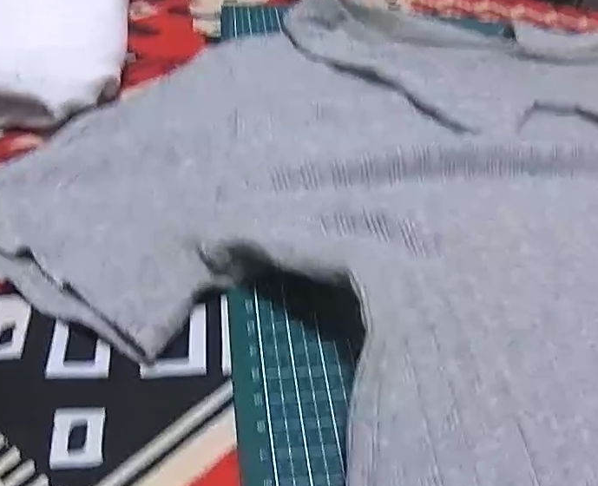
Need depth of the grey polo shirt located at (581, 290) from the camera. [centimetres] ~24.1 cm
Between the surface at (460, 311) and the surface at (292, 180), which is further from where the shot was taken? The surface at (292, 180)
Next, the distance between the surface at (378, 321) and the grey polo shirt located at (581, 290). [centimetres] ~8.9 cm
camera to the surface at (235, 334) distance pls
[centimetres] ~21.6 cm
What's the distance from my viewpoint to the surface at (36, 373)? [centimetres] ~20.0 cm
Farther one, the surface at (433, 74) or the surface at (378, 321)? The surface at (433, 74)
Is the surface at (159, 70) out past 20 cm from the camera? Yes
